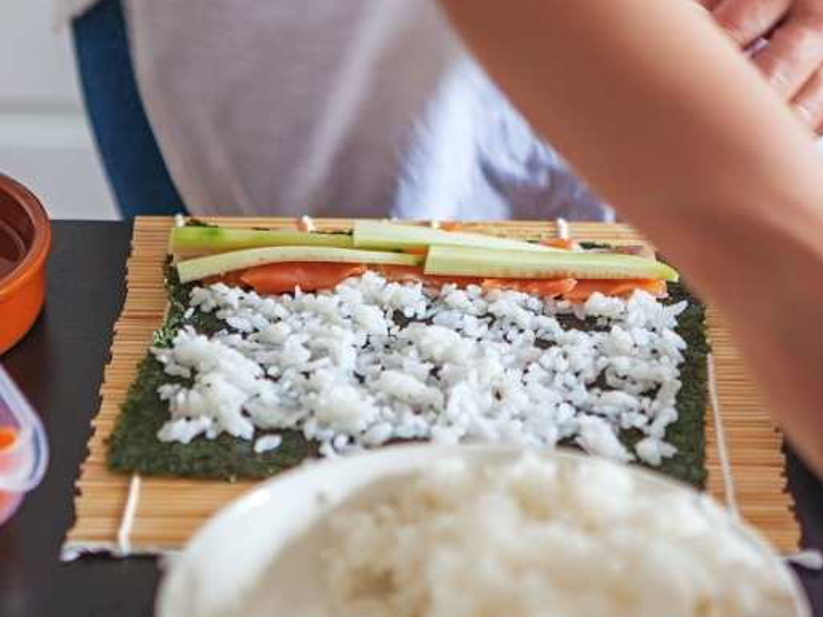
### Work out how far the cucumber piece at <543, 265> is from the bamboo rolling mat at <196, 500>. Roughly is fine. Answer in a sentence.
Between the cucumber piece at <543, 265> and the bamboo rolling mat at <196, 500>, the distance is 0.20 m.

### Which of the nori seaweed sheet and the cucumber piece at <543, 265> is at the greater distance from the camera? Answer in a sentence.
Between the nori seaweed sheet and the cucumber piece at <543, 265>, the greater distance from the camera belongs to the cucumber piece.

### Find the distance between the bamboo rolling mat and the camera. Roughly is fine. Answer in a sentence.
The camera sees the bamboo rolling mat at a depth of 0.60 m.

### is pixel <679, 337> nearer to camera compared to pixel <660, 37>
No

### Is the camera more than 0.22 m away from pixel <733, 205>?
Yes

